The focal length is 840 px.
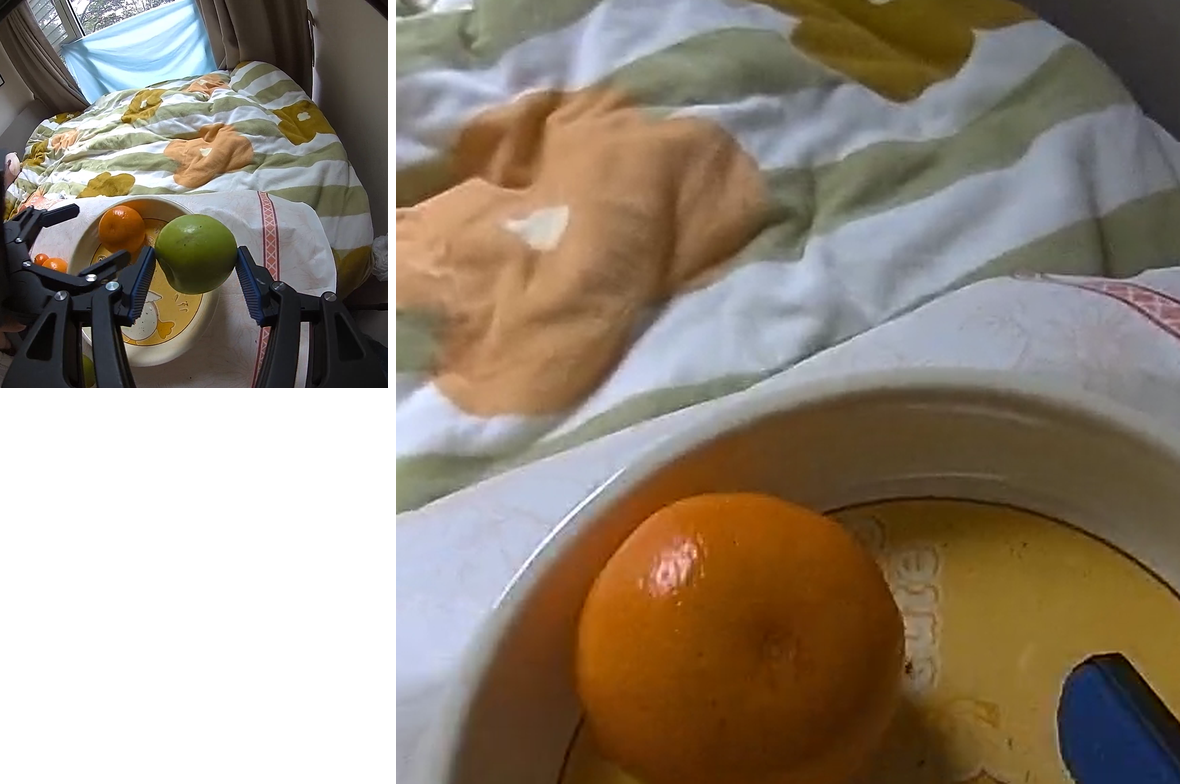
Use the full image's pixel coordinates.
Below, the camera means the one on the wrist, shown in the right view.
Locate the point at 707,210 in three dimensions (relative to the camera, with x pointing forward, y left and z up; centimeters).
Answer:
(49.8, 4.8, 11.1)

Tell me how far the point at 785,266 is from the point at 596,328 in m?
0.119

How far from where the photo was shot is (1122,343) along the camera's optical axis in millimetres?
236

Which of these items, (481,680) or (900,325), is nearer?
(481,680)

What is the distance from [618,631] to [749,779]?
0.032m

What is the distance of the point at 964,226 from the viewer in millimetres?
490

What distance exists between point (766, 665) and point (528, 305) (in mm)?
370

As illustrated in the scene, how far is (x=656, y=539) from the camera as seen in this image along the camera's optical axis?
13.7 cm

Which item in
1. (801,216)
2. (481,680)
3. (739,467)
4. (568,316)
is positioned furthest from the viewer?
(801,216)

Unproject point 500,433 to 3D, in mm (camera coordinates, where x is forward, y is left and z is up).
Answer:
(412, 148, -21)

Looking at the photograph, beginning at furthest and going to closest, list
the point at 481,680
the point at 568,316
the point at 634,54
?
the point at 634,54 > the point at 568,316 > the point at 481,680

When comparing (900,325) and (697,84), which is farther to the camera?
(697,84)

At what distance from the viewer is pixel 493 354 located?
17.38 inches

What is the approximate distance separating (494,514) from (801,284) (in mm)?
304

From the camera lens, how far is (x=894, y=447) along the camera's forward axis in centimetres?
18.3

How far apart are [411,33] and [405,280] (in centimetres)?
23.1

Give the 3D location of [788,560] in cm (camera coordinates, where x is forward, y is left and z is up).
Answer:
(13.6, 0.0, -2.8)

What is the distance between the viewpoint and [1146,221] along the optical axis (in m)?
0.478

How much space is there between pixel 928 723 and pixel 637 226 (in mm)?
378

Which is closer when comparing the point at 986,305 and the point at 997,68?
the point at 986,305

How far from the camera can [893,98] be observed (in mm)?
583

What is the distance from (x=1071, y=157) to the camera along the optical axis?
1.623 feet

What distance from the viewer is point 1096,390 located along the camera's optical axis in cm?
22.2
